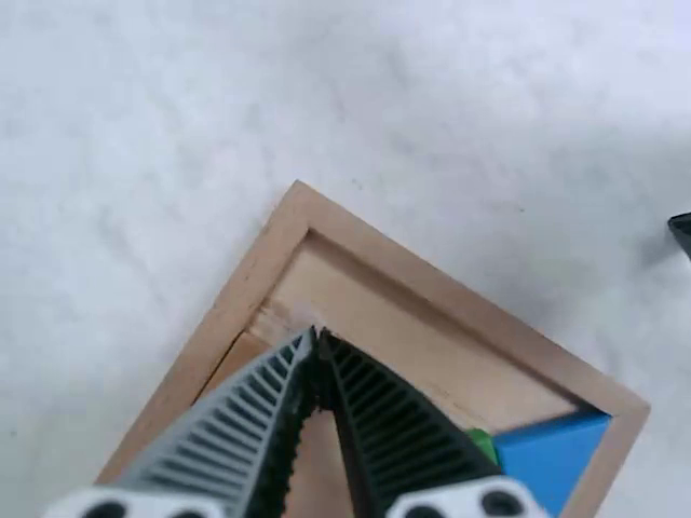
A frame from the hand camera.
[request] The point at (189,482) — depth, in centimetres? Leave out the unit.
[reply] 8.0
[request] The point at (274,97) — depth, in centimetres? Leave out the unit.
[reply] 14.5
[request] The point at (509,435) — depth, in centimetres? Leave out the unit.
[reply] 14.2
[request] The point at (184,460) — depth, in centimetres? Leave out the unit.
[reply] 8.5
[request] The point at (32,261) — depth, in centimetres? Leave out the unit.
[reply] 13.7
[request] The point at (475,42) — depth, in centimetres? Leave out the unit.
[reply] 15.0
